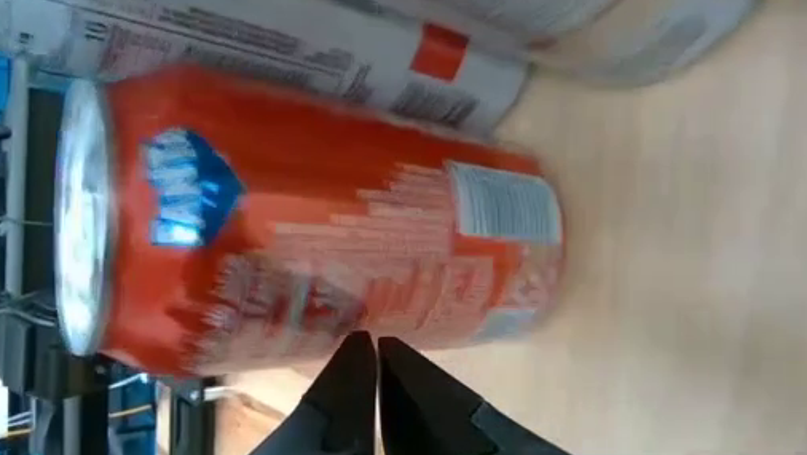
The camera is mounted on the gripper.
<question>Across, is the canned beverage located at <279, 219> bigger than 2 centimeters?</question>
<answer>Yep.</answer>
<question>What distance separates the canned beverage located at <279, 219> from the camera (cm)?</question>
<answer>Around 10.4 centimeters.</answer>
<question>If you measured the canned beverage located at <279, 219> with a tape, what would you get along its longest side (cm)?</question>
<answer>Around 13.1 centimeters.</answer>
